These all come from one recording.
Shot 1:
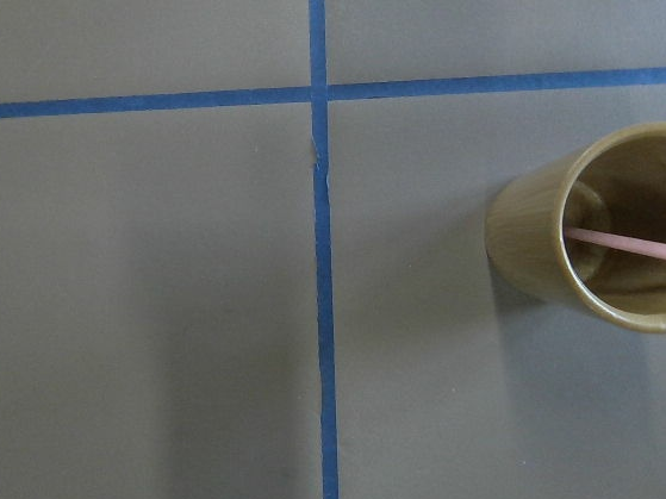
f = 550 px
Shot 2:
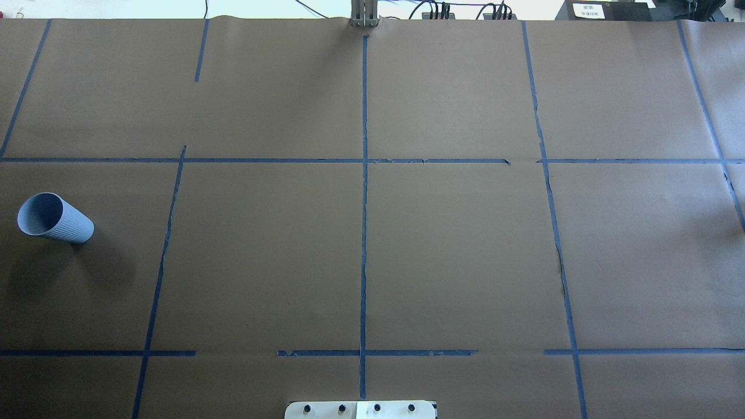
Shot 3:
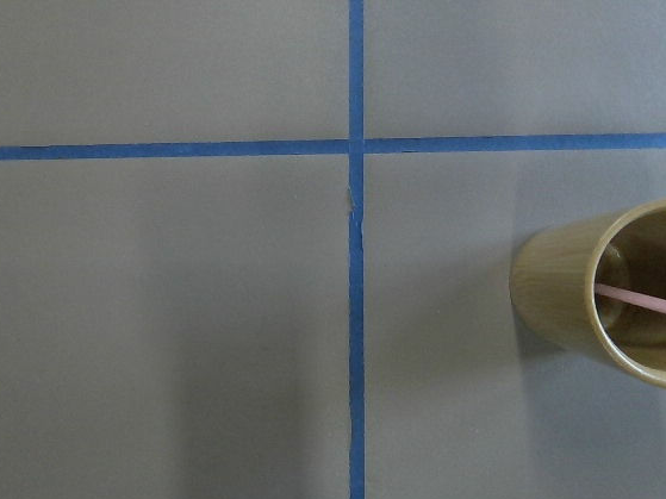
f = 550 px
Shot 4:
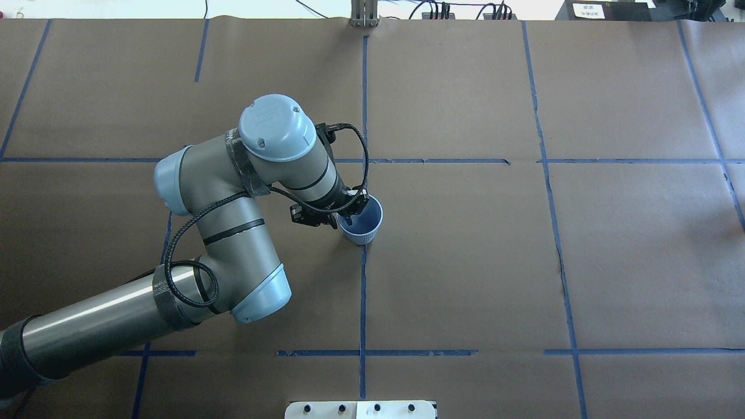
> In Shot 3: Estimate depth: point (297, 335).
37.7 cm
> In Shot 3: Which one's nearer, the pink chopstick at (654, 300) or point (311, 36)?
The pink chopstick at (654, 300)
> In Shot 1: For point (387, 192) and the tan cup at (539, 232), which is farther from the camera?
Point (387, 192)
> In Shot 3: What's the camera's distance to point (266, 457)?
37.7 cm
